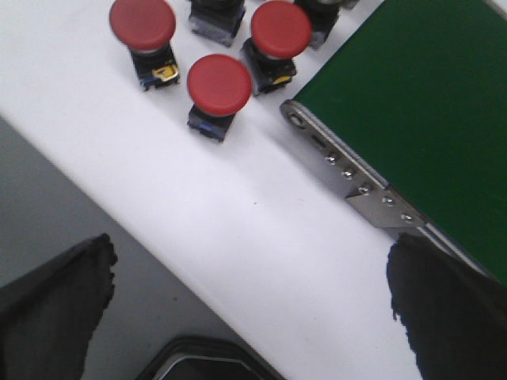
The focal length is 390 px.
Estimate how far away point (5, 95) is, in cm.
28.1
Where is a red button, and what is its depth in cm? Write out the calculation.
Pixel: (143, 24)
Edge pixels: (111, 25), (175, 25)
Apparent size = 175 - 111 = 64 px
Actual size ~ 3.6 cm
Distance from the camera = focal length * actual size / apparent size = 390 * 3.6 / 64 = 21.9 cm
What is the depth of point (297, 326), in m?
0.285
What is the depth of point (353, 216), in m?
0.304
